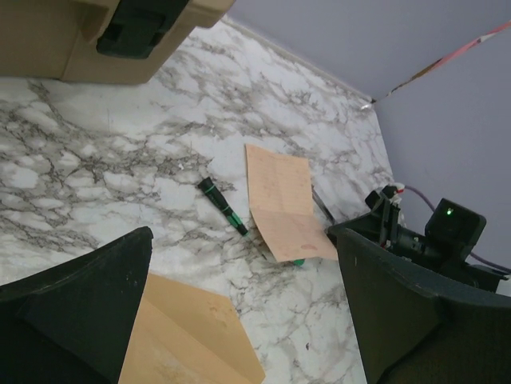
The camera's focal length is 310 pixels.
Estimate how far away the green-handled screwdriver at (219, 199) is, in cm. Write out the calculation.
Physical span: about 9.7 cm
Edge pixels: (203, 180), (247, 233)
Span in pixels = sqrt((247 - 203)^2 + (233 - 180)^2) = 69 px
Distance = focal length * physical span / span in pixels = 310 * 9.7 / 69 = 43.6 cm
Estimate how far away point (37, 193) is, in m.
0.299
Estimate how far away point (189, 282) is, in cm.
37.5
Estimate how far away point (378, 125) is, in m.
0.901
